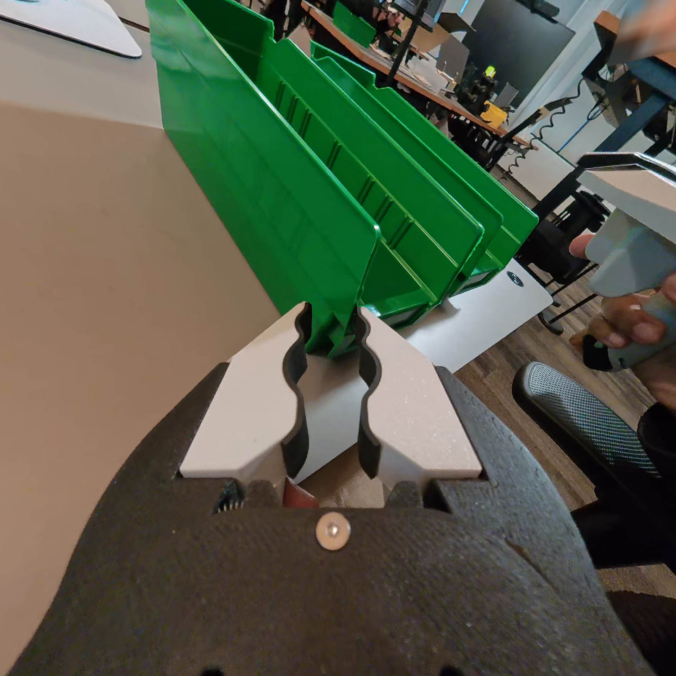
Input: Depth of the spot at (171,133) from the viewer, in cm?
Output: 25 cm, roughly.
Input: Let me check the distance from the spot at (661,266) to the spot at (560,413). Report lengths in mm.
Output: My estimate is 126 mm.
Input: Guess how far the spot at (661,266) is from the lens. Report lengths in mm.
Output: The spot at (661,266) sits about 155 mm away.
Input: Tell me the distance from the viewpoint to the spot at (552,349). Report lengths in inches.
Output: 84 in from the camera.
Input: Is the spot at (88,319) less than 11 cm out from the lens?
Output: no
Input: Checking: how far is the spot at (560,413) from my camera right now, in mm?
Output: 230 mm, roughly.
